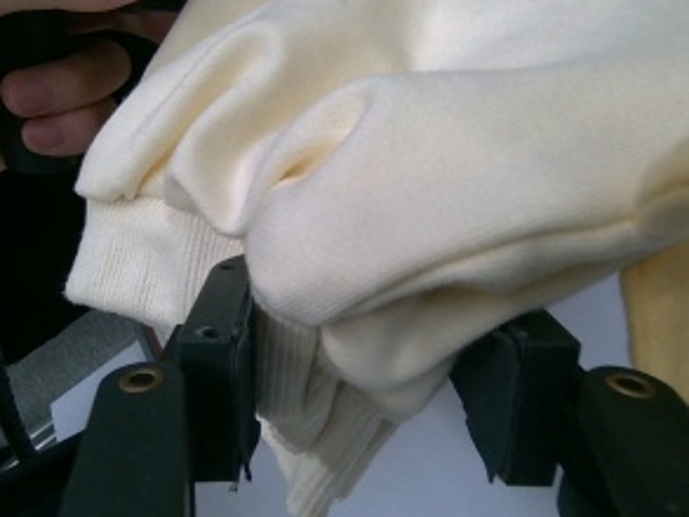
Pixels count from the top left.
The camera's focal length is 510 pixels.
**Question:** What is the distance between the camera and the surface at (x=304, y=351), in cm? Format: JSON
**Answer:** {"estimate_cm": 8.6}

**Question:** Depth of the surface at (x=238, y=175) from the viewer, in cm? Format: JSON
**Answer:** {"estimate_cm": 9.2}

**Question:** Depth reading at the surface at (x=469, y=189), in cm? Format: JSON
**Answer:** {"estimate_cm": 6.8}

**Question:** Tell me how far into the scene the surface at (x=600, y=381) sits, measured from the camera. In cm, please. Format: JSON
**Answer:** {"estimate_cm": 7.1}

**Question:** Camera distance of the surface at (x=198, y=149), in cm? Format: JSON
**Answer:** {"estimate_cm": 9.0}

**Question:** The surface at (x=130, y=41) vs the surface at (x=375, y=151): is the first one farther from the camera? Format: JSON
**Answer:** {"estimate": true}

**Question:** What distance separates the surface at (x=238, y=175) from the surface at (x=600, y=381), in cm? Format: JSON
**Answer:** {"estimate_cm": 6.6}

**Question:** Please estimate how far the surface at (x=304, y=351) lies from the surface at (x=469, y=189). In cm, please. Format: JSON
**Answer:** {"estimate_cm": 3.8}

